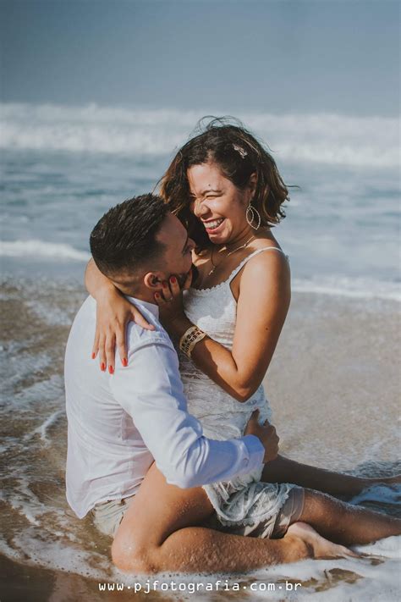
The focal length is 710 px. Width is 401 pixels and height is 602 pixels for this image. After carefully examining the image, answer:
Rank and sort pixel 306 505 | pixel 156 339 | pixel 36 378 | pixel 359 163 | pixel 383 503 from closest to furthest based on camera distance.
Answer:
pixel 156 339 < pixel 306 505 < pixel 383 503 < pixel 36 378 < pixel 359 163

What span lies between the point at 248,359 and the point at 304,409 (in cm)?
200

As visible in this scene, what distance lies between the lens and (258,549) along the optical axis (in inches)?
111

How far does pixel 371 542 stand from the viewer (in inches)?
121

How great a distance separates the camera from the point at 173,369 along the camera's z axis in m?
2.44

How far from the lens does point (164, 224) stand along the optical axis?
2.66m

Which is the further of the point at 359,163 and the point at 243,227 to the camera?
the point at 359,163

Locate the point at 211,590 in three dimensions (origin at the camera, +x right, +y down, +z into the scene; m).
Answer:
(0.04, 1.11, 2.70)

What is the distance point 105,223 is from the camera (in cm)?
261

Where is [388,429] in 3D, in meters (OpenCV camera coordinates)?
(1.18, 0.80, 4.41)

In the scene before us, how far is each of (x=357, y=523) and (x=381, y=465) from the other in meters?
1.02

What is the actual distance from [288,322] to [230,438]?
3563 millimetres

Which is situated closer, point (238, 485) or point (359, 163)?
point (238, 485)

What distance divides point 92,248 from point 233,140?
0.93 metres

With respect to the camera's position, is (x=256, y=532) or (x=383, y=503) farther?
(x=383, y=503)

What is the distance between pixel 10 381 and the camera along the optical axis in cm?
492

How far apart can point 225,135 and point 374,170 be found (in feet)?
58.3

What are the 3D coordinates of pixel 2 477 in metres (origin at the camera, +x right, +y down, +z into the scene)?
(-1.02, 0.92, 3.66)

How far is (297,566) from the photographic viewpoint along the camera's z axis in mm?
2854

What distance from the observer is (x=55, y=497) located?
350cm

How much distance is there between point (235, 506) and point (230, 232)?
122cm

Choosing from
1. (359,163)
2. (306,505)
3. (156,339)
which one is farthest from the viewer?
(359,163)

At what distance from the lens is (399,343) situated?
586 cm
